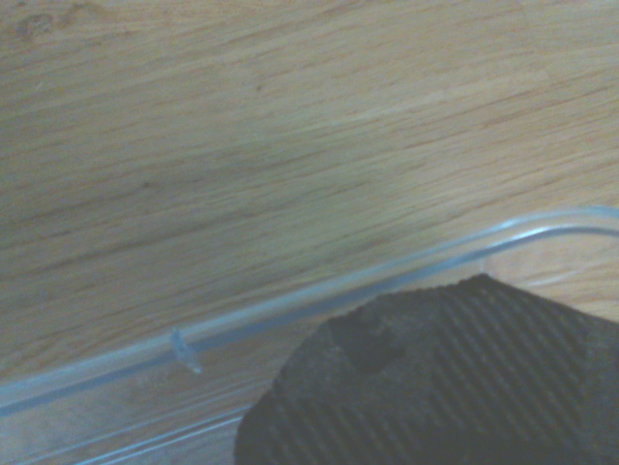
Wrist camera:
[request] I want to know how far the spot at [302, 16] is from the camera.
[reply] 0.178 metres
